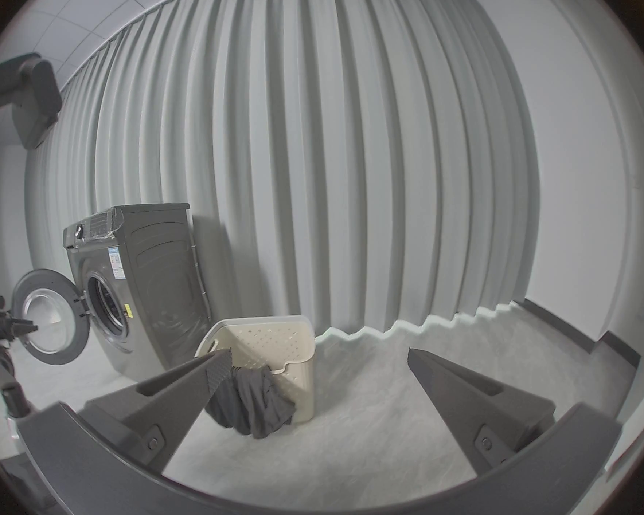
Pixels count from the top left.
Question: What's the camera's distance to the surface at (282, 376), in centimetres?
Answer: 49.4 cm

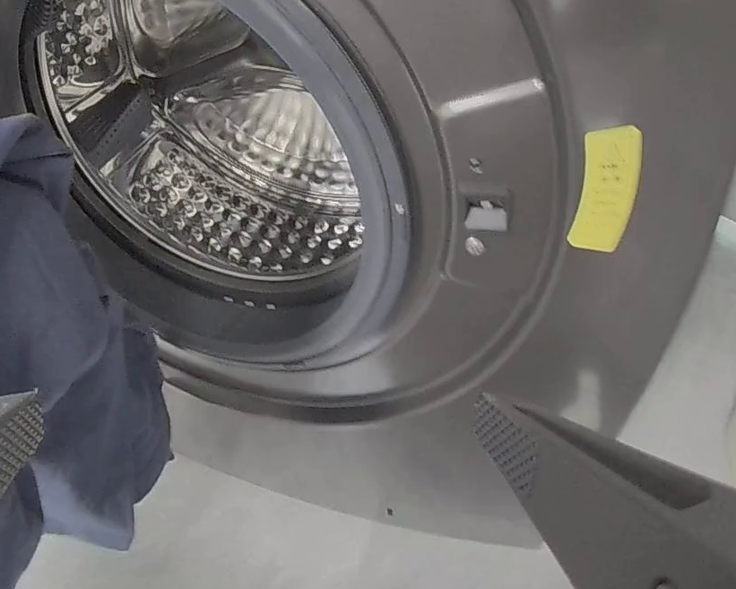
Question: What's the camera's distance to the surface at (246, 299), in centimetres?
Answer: 38.8 cm

